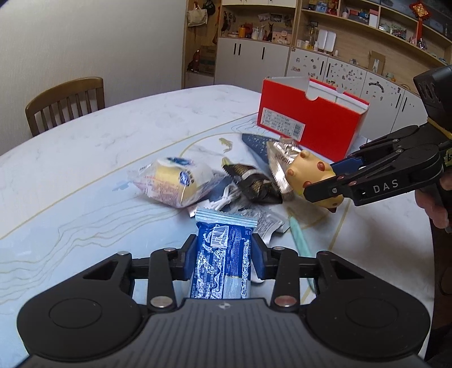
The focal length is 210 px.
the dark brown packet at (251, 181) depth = 22.9cm.
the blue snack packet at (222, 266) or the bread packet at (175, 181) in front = The blue snack packet.
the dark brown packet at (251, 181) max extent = 7.1cm.
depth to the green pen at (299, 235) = 21.8cm.
